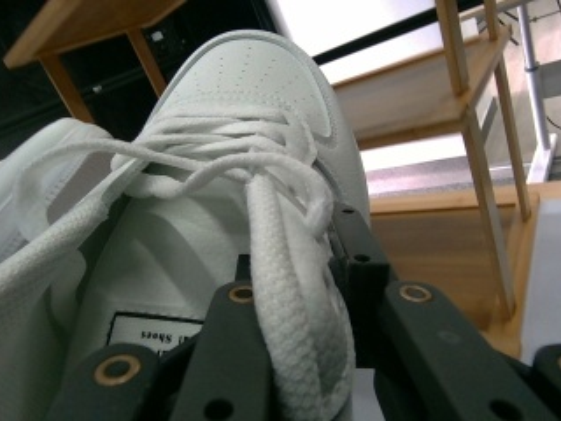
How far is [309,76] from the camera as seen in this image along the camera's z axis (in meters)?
0.183

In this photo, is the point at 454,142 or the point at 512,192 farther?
the point at 454,142

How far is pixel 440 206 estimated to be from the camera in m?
0.474

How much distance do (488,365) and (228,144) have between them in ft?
0.330

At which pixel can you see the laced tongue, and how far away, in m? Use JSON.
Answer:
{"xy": [290, 290], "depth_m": 0.067}

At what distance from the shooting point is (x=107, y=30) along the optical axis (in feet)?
1.559

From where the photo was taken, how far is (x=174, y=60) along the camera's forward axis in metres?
1.526

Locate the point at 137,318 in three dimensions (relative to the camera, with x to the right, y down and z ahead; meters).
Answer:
(-0.046, 0.034, 0.121)

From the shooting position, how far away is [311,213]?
0.309 feet

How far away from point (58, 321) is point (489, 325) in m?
0.308

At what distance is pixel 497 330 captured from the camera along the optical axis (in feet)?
0.970

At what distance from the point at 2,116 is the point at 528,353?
1.504 m

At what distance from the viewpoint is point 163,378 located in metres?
0.061

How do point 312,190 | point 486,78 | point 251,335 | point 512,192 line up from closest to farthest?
point 251,335, point 312,190, point 486,78, point 512,192

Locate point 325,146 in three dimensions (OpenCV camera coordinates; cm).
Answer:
(1.9, -2.7, 16.1)

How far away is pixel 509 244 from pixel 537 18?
1.590 m

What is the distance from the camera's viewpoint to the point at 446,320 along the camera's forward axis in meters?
0.065

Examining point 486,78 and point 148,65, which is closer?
point 486,78
